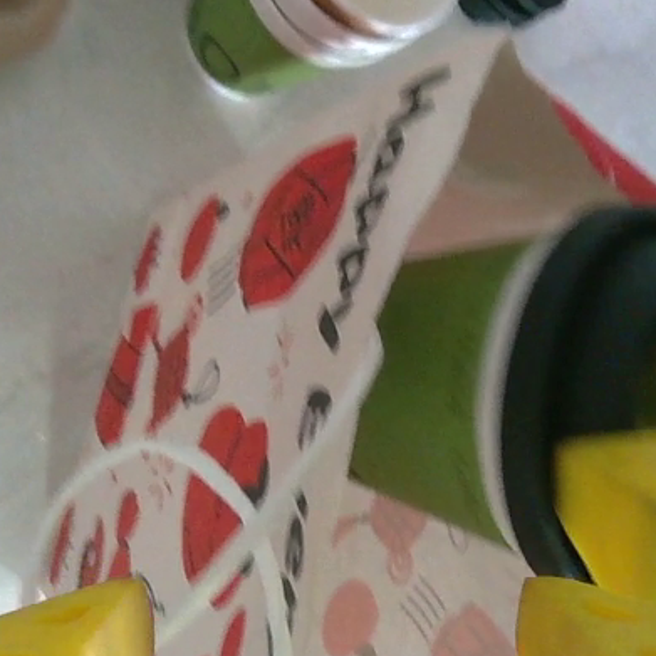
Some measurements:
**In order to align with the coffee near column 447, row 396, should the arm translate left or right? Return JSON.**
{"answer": "right"}

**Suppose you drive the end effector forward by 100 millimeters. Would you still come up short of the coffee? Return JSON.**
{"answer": false}

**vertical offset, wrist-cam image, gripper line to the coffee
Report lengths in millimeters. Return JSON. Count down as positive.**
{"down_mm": -5}

